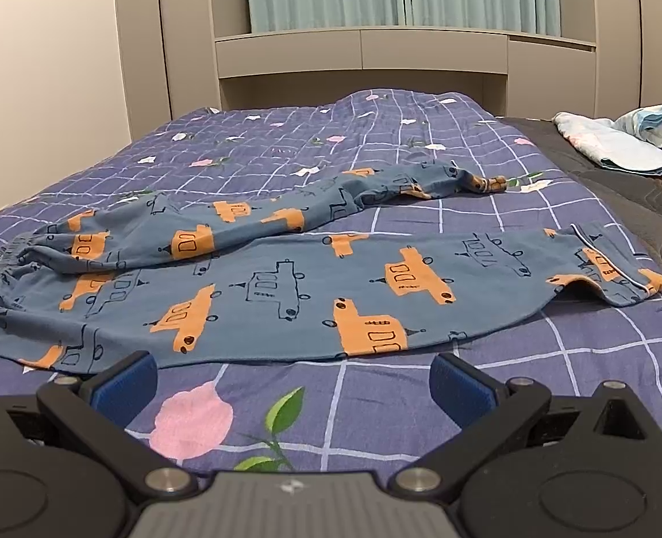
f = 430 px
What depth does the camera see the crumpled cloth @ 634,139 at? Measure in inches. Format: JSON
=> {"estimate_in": 34.7}
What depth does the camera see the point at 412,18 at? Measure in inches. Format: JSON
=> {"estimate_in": 79.4}
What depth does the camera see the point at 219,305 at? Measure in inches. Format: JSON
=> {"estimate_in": 12.0}
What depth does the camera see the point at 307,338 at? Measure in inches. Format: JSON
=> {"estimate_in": 10.6}
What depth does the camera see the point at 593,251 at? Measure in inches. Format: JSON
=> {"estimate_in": 13.9}
